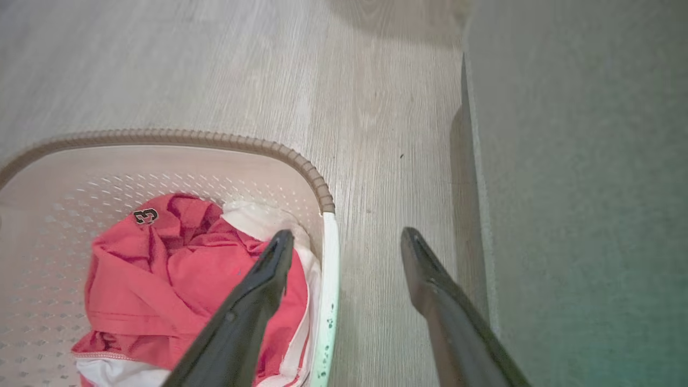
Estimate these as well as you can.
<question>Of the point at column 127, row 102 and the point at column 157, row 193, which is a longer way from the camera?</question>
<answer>The point at column 127, row 102</answer>
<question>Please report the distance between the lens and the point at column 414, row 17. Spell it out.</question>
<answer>Five hundred thirty-five millimetres</answer>
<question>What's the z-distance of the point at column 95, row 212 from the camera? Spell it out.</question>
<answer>Two hundred seventy-three millimetres</answer>
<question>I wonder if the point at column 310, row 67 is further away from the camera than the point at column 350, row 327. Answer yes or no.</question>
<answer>Yes</answer>
